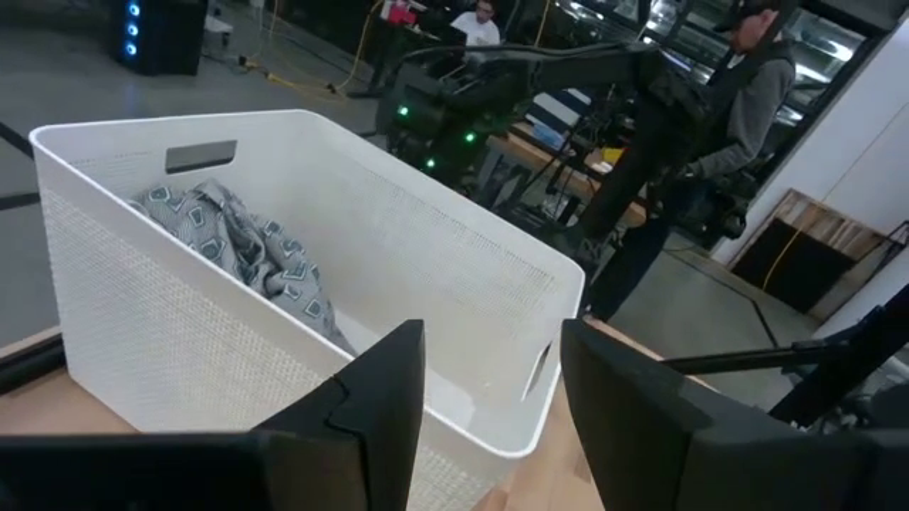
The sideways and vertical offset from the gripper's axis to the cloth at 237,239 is 20 centimeters to the left and 6 centimeters down.
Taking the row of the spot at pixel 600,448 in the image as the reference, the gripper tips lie above it.
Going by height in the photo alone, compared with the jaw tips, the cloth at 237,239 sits higher.
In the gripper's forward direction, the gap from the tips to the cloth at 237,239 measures 27 centimeters.
